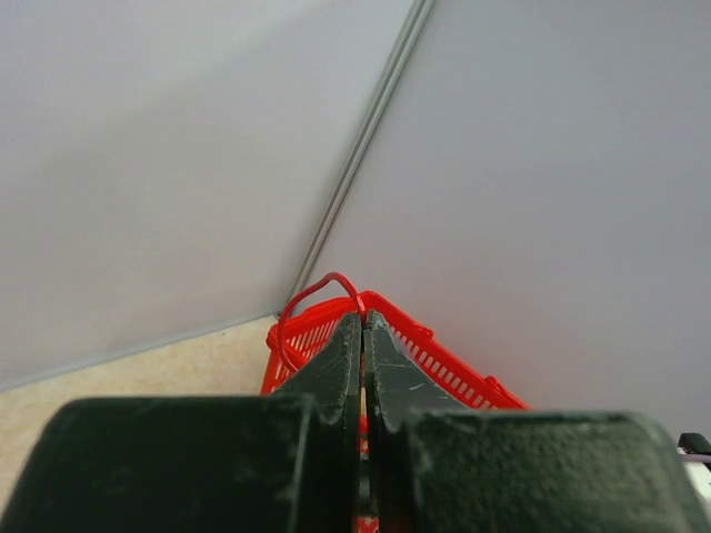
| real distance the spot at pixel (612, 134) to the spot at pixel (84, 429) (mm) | 848 |
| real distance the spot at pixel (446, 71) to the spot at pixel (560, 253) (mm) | 423 |
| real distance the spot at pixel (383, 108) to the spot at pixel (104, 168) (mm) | 578 |
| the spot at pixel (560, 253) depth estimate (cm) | 78.0 |
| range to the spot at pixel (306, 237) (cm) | 104.0 |
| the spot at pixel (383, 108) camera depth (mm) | 944 |
